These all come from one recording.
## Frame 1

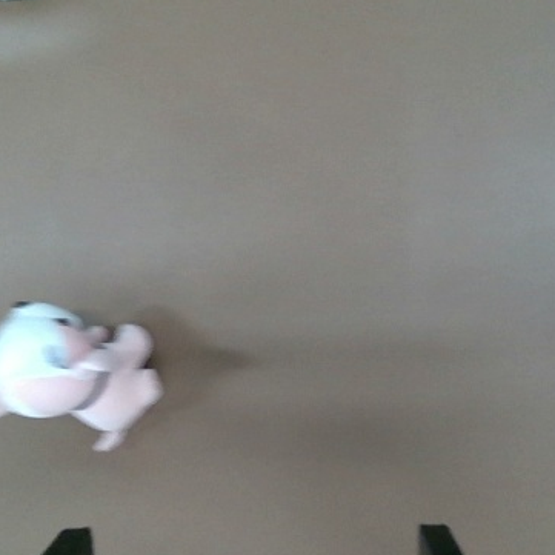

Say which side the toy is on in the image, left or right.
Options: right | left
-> left
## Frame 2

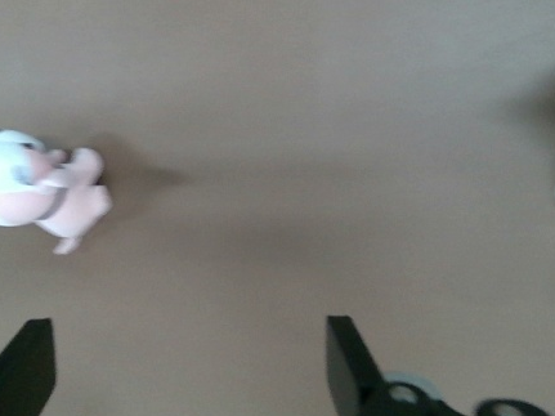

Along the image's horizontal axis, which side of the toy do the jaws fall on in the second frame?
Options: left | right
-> right
